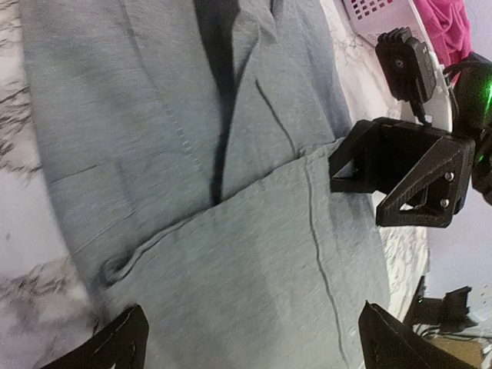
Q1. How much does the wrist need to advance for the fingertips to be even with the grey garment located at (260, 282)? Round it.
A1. 5 cm

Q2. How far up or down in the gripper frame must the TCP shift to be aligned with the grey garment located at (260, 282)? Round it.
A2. 2 cm down

